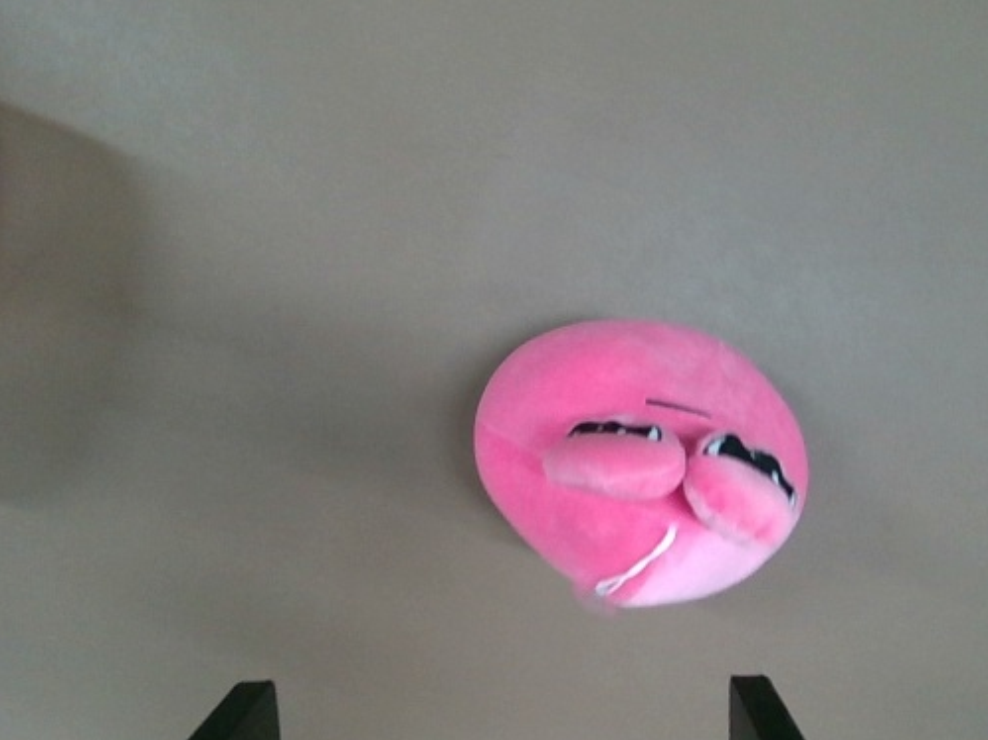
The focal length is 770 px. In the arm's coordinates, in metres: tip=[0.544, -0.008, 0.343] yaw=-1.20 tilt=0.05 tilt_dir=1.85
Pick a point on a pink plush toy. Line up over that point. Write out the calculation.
Pink plush toy: at (640, 454)
Where the gripper would land: (549, 485)
Error right in the picture ≈ 0.041 m
Error up in the picture ≈ 0.023 m
Picture right, in the arm's axes = (cos(yaw), sin(yaw)) = (cos(-1.20), sin(-1.20)) = (0.362, -0.932)
Picture up, in the arm's axes = (-sin(yaw), cos(yaw)) = (0.932, 0.362)
Move = error right * picture right + error up * picture up = 0.041 * (0.362, -0.932) + 0.023 * (0.932, 0.362) = (0.036, -0.030) m
Target = tip + move = (0.544, -0.008) + (0.036, -0.030) = (0.580, -0.038) m
Distance to move = sqrt(0.036^2 + (-0.030)^2) = 0.047 m
Lined up already (within 0.02 m)? 0.047 >= 0.02, so no
